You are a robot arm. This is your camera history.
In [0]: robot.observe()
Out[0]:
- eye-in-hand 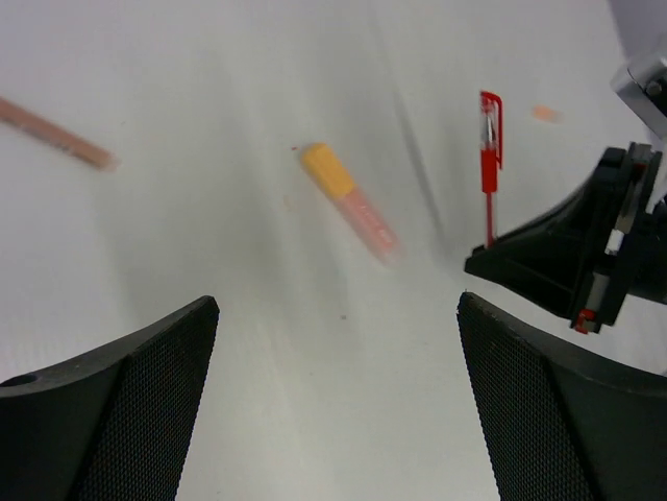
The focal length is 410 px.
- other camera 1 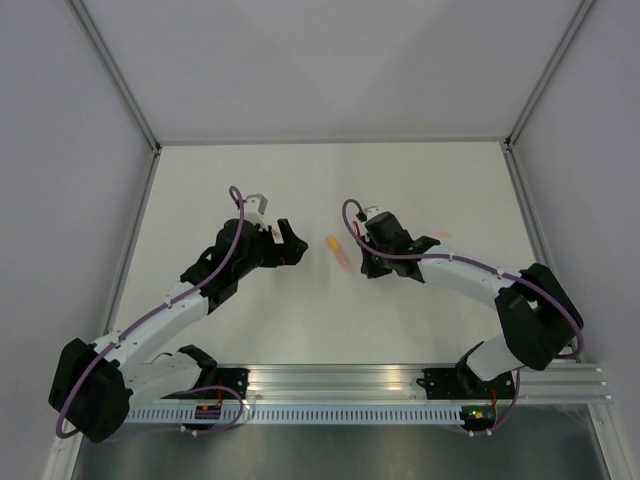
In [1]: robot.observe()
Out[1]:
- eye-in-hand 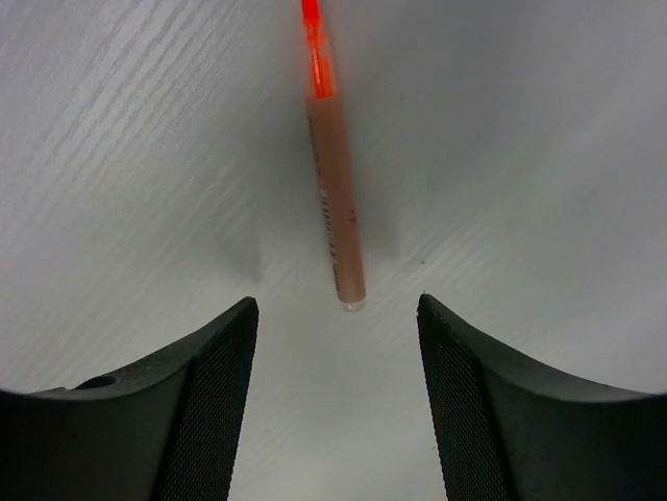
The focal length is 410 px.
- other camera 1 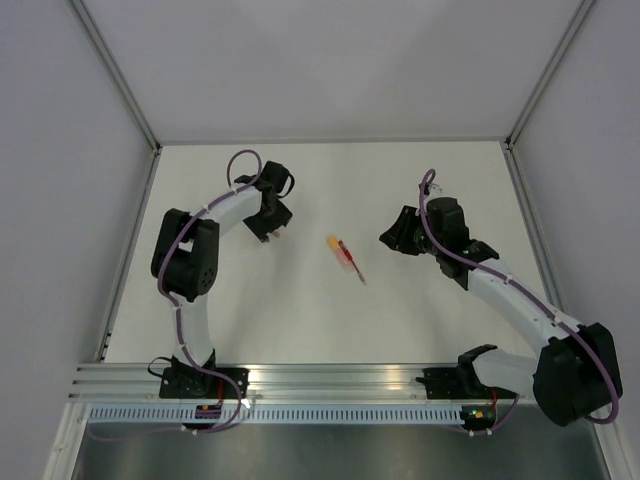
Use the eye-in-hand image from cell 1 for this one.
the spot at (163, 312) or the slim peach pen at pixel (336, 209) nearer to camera The slim peach pen at pixel (336, 209).
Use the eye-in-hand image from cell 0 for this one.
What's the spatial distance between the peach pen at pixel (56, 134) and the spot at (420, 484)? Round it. Approx. 36 centimetres.
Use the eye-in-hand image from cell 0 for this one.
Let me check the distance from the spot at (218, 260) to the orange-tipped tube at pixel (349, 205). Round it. Approx. 11 centimetres.
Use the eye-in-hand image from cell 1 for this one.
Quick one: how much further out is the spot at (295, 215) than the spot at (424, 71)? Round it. Approx. 2 centimetres.
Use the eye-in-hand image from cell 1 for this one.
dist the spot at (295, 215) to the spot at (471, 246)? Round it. Approx. 7 centimetres.
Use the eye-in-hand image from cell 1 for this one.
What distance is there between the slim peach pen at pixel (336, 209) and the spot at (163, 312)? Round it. Approx. 8 centimetres.
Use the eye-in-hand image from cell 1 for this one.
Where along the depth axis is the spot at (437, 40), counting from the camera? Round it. Approx. 12 centimetres.
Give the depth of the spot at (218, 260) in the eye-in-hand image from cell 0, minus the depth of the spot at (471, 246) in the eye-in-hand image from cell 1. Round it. 12 centimetres.
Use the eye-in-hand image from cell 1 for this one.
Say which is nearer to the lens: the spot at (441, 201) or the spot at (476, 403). The spot at (476, 403).
